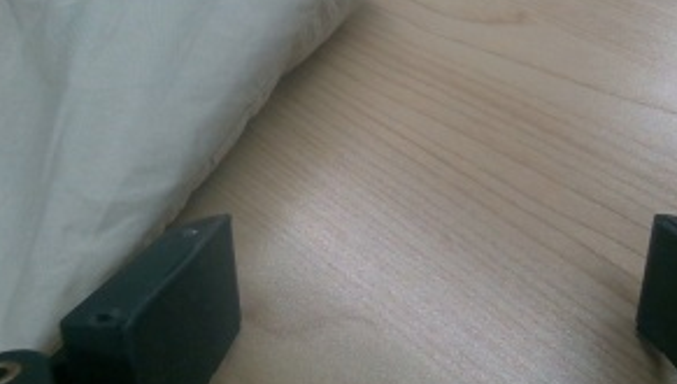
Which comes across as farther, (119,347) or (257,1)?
(257,1)

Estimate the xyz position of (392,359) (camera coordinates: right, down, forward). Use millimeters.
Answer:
(10, 32, 95)

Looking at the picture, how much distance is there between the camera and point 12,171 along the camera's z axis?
0.373 ft

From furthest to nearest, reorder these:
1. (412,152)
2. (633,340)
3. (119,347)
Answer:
(412,152) → (633,340) → (119,347)

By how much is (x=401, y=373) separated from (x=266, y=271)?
0.114ft

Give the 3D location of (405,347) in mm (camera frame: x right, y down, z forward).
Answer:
(13, 30, 96)

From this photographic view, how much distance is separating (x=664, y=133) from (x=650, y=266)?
5.3 centimetres

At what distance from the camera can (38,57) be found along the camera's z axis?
0.120 m

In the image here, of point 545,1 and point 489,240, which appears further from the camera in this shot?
point 545,1

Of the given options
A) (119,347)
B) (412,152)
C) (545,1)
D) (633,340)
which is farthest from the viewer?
(545,1)

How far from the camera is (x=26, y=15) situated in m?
0.131

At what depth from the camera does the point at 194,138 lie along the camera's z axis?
97 mm

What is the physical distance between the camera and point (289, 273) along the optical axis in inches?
4.20

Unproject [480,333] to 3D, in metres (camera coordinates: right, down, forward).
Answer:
(0.028, 0.028, 0.096)

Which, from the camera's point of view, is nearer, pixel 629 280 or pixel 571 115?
pixel 629 280

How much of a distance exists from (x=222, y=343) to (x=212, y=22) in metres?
0.061

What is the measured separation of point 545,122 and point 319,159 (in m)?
0.056

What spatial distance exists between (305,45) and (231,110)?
2.6 cm

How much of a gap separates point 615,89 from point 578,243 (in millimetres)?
47

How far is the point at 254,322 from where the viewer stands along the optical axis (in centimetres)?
10.2

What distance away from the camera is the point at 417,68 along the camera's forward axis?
0.437ft

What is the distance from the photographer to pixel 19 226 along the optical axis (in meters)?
0.107

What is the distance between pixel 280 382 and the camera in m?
0.095
